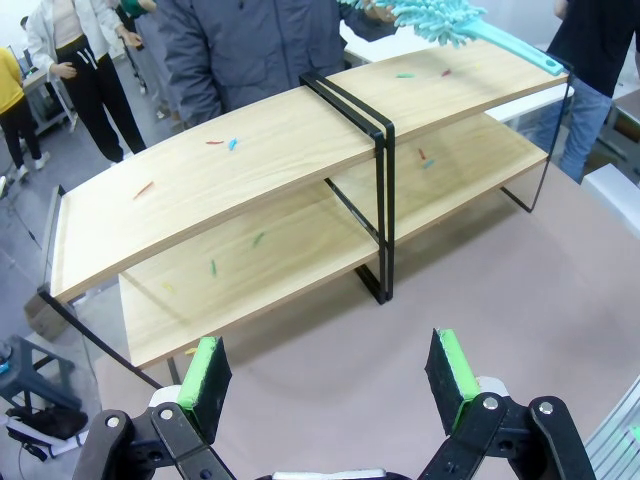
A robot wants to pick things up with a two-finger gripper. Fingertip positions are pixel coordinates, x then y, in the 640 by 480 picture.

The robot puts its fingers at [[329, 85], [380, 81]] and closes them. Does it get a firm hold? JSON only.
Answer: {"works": false, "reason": "finger_hits_object"}

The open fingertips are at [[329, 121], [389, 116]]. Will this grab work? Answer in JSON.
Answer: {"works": true}

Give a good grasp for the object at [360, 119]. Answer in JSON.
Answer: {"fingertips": [[320, 110], [360, 96]]}

